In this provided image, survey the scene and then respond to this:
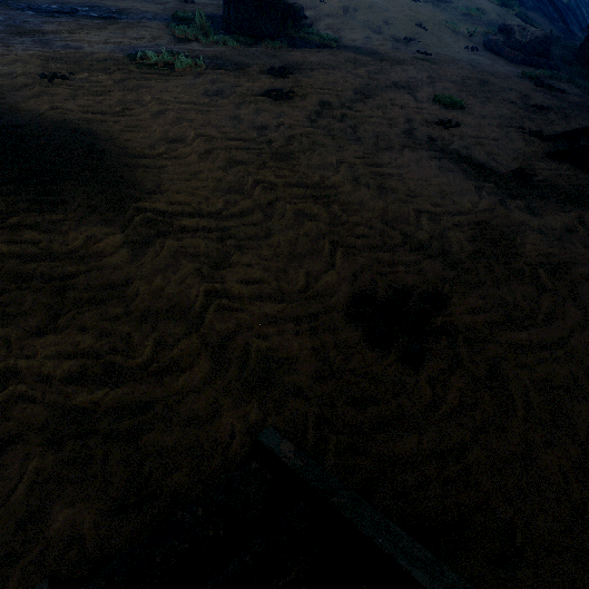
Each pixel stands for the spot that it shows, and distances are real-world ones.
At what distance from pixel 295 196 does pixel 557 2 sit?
3188 cm

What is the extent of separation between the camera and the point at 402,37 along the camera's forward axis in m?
13.6

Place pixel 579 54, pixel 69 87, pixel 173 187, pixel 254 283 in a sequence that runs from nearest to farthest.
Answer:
pixel 254 283 → pixel 173 187 → pixel 69 87 → pixel 579 54

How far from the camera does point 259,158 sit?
4.82m

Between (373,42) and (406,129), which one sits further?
(373,42)

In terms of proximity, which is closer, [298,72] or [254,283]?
[254,283]

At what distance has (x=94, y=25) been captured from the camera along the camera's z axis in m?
8.71

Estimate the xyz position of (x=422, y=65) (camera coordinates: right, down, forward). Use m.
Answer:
(3.72, -6.62, 10.57)

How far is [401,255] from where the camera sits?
3668 millimetres

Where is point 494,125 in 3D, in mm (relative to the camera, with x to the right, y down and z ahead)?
(4052, -3404, 7274)

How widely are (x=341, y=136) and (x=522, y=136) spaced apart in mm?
3892

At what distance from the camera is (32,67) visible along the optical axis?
5981mm

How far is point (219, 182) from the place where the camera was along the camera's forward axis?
4268mm

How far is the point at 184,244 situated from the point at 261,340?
130cm

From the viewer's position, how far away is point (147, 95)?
231 inches

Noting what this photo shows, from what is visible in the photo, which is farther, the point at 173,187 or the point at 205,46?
the point at 205,46

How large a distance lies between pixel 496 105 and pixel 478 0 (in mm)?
16536

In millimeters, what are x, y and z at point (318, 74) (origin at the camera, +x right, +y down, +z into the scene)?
(541, -4809, 8030)

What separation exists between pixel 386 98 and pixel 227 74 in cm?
322

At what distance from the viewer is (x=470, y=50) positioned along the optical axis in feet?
46.1

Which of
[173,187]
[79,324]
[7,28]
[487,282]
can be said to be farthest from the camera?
[7,28]

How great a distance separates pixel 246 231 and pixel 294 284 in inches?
34.3

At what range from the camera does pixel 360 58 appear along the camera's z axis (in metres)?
9.85
